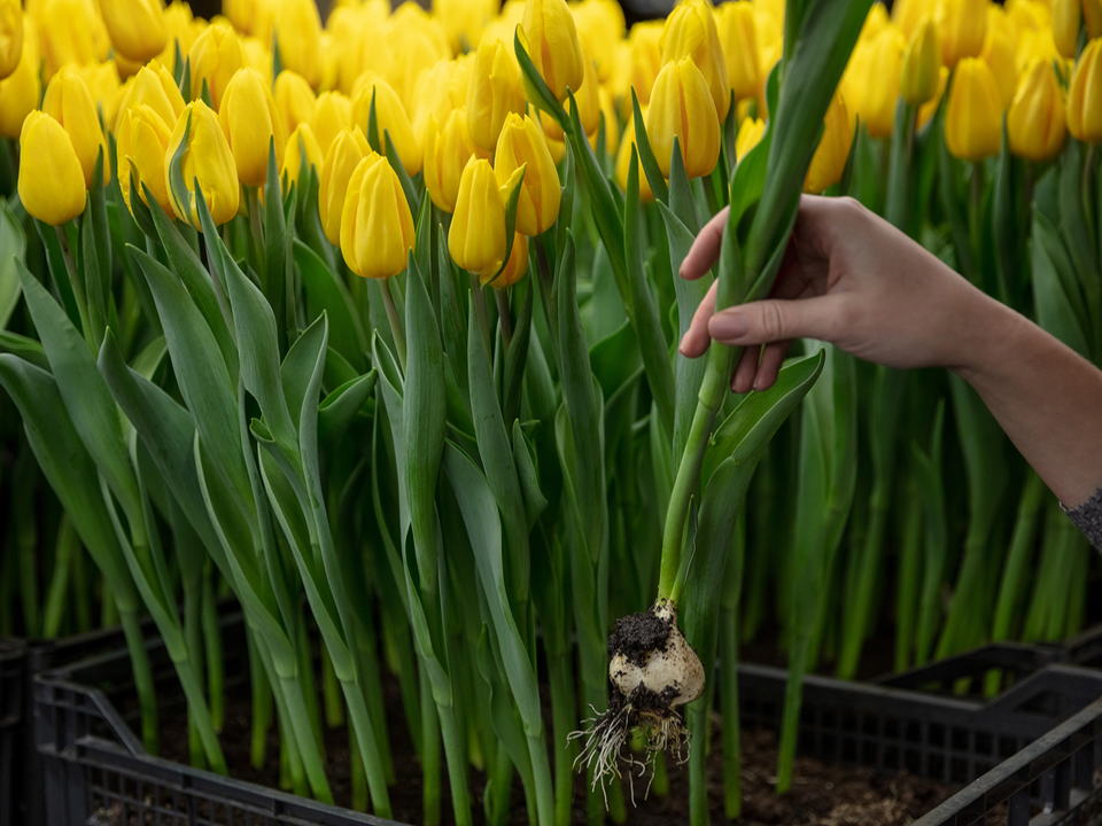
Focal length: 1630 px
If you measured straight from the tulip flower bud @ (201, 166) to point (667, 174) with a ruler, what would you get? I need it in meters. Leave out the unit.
0.232
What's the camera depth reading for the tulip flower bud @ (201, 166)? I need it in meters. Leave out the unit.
0.770
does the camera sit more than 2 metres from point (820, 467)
no
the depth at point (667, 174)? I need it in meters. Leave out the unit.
0.828
